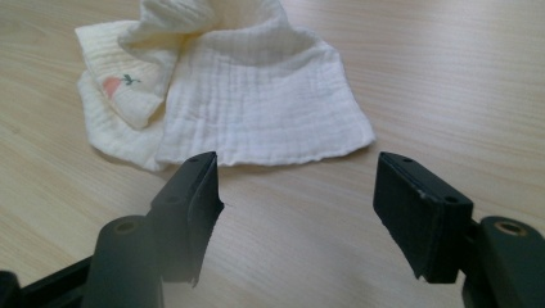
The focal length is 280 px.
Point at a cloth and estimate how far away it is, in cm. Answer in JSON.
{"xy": [257, 96], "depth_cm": 21.1}
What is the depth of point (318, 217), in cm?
14.5
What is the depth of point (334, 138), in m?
0.18
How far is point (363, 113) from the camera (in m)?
0.19
